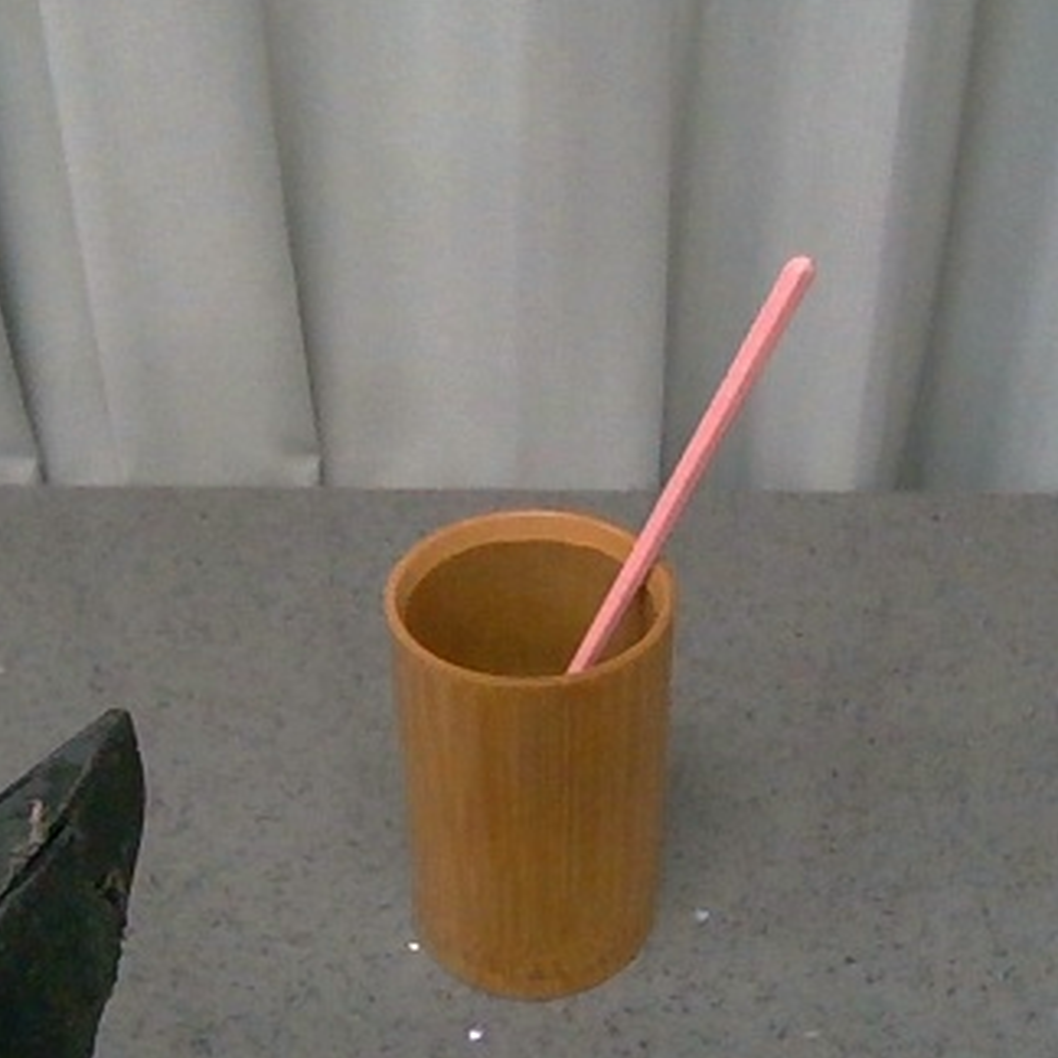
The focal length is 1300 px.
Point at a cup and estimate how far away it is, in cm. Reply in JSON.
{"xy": [530, 762], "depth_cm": 34.8}
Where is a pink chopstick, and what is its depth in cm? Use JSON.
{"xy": [798, 272], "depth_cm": 35.6}
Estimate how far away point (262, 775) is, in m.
0.483
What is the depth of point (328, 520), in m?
0.626
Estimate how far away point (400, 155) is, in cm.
58.6
